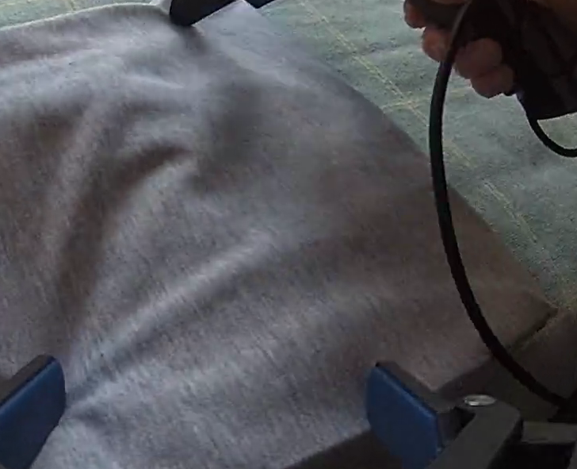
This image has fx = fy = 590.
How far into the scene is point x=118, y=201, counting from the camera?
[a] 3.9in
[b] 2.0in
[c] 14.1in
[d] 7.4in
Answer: [d]
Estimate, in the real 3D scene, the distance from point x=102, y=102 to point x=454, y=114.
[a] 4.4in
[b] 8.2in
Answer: [b]
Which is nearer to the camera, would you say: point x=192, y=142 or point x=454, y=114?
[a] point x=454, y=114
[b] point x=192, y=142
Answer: [b]
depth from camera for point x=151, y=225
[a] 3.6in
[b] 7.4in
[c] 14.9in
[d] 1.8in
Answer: [b]
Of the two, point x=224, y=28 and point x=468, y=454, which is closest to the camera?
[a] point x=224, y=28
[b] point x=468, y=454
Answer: [b]
